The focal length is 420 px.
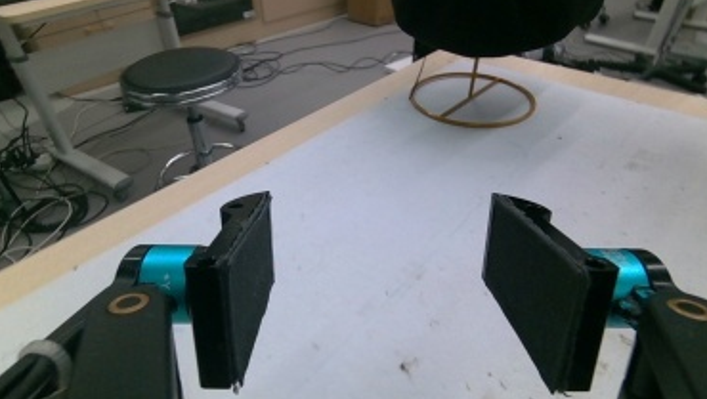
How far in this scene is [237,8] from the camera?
8.467 ft

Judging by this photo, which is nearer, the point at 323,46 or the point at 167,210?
the point at 167,210

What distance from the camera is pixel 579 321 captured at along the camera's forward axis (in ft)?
0.233

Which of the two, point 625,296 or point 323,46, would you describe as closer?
point 625,296

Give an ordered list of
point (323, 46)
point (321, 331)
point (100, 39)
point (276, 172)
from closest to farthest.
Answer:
point (321, 331)
point (276, 172)
point (100, 39)
point (323, 46)

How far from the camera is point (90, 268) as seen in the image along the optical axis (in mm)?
323

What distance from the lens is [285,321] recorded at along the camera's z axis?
28.3 centimetres

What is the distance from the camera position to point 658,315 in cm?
6.4

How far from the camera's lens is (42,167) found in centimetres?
156.3

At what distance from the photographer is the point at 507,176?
0.411 m

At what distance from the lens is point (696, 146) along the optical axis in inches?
17.79

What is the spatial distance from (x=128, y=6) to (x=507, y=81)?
65.26 inches

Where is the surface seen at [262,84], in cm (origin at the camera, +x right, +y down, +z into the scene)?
(-47.8, -60.2, 217.0)

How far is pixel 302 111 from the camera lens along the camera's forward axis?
6.251 ft

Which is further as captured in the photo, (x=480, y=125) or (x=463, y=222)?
(x=480, y=125)

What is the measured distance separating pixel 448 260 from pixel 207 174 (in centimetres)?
25.7

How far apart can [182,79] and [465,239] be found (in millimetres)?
919

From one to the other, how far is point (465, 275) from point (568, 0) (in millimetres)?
272

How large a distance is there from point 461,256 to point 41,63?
5.428ft

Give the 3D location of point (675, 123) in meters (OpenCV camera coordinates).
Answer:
(0.374, -0.089, 0.492)

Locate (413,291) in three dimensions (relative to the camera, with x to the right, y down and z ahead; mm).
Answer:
(44, 67, 303)

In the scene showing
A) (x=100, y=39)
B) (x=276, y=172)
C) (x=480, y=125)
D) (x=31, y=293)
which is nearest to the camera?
(x=31, y=293)

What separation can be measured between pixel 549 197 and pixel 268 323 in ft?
0.898
